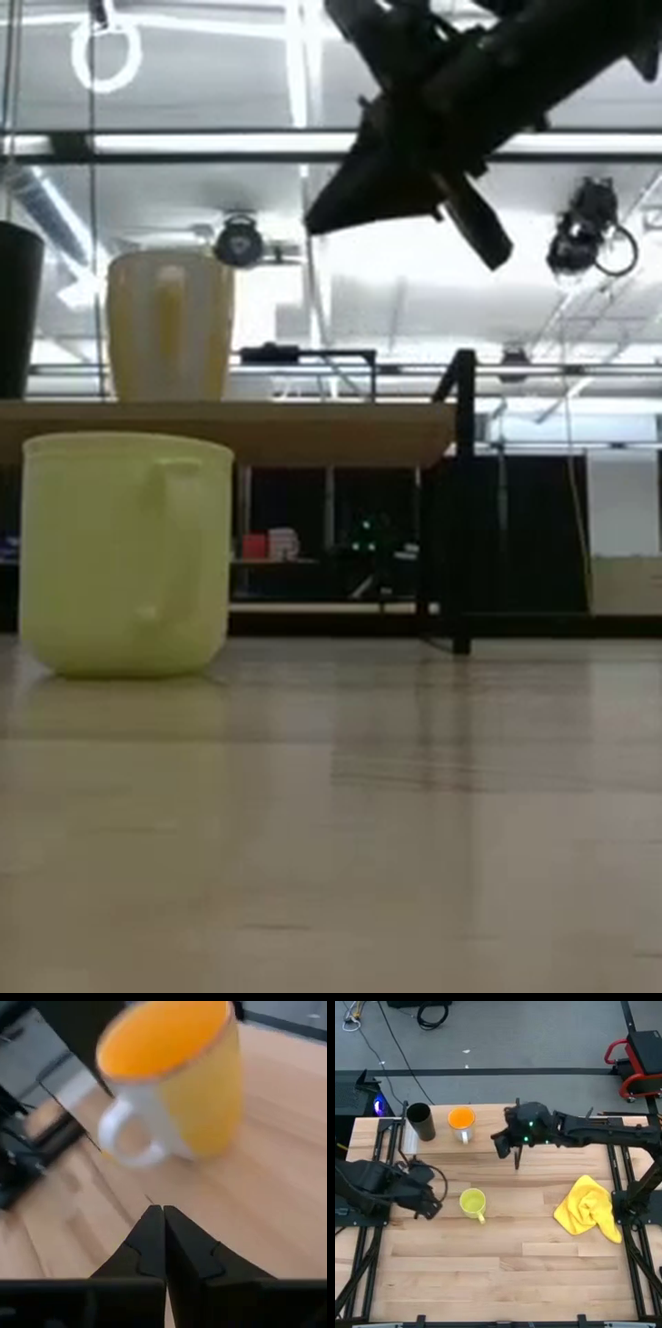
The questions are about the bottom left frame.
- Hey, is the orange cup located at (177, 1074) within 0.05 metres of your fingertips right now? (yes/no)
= no
